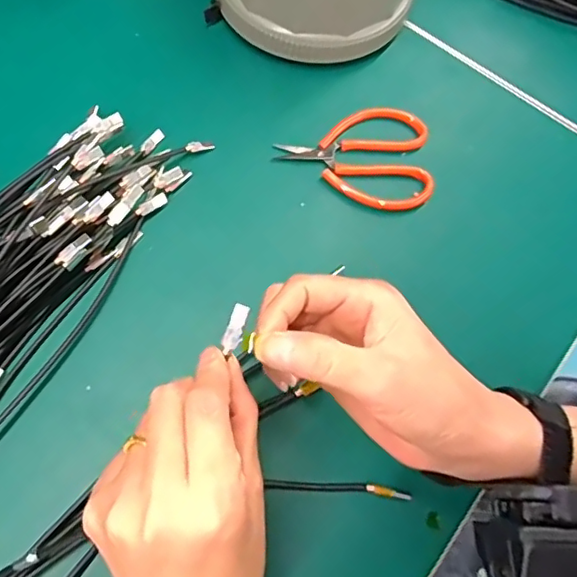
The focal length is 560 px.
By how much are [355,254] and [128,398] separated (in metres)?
0.18

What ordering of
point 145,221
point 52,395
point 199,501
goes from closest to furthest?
point 199,501
point 52,395
point 145,221

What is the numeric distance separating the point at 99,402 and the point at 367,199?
0.22 metres

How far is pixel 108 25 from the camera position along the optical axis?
0.43 metres

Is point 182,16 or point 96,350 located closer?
point 96,350

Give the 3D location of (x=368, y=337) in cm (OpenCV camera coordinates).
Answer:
(3.6, 2.1, 27.5)

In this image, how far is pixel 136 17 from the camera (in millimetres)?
432

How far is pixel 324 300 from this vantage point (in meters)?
0.28

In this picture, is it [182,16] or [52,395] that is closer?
[52,395]

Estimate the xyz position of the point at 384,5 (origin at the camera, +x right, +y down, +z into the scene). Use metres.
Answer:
(0.073, -0.217, 0.416)

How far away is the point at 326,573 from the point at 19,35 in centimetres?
45.6

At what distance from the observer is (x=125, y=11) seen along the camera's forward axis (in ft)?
1.43

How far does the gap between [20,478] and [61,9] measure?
0.36 m

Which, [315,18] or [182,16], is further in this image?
[182,16]

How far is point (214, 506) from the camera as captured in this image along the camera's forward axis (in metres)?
0.21

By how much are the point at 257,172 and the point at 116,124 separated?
4.19 inches

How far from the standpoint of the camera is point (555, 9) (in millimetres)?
483

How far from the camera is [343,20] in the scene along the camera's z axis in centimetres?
40.3

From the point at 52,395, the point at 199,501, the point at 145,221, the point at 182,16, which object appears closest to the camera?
the point at 199,501

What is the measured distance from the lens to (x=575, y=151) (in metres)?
0.45

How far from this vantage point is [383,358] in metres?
0.26

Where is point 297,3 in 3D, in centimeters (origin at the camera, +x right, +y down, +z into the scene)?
(0.6, -20.0, 37.2)

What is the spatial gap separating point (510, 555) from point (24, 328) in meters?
0.29
